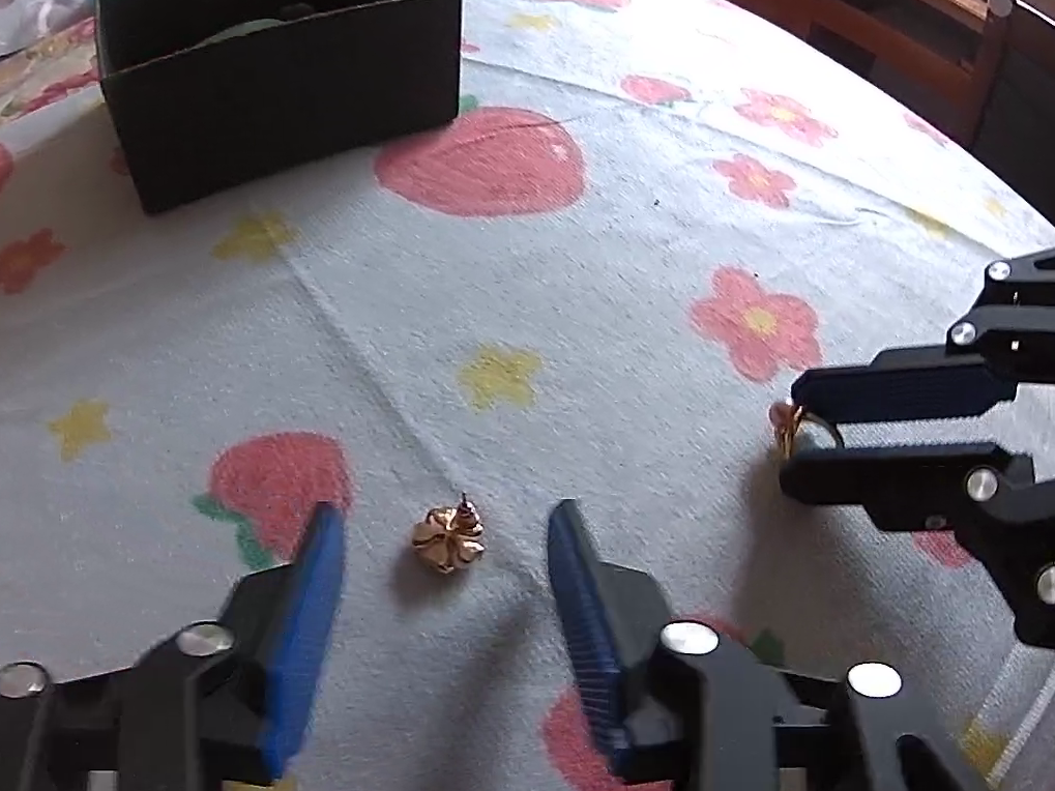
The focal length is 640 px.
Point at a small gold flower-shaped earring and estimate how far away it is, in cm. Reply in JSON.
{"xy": [448, 543], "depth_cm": 12.8}
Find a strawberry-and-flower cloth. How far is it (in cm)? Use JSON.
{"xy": [552, 298], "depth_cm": 17.8}
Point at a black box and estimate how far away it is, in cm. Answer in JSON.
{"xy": [283, 65], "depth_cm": 18.7}
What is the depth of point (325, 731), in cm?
10.6
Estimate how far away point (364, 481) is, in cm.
14.2
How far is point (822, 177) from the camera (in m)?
0.23
